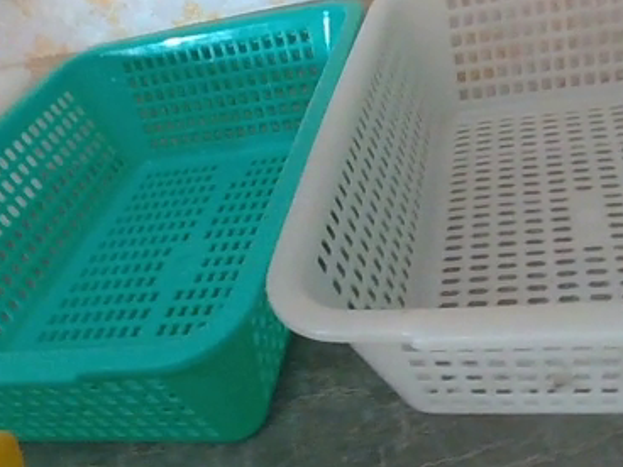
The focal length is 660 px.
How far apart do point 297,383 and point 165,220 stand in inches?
8.17

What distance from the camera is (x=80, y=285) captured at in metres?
0.480

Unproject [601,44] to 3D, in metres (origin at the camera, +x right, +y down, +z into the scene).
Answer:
(0.210, -0.137, 0.461)

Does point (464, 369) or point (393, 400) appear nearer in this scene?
point (464, 369)

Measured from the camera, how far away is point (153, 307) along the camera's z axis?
0.436 metres

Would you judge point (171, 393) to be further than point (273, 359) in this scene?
No

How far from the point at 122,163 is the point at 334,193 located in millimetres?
319

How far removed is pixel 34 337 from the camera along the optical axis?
0.447 metres

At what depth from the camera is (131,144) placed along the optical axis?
58.3 cm

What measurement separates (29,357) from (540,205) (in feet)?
0.961

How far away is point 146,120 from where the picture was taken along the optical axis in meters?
0.578

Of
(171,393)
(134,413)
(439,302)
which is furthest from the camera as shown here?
(439,302)

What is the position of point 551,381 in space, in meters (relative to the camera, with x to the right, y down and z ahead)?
(0.095, 0.059, 0.258)

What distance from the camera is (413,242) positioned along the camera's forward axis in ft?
1.269

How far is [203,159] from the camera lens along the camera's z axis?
0.571 meters

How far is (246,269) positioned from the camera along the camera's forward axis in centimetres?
27.3

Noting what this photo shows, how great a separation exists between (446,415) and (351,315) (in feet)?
0.372

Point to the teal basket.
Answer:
(61, 406)
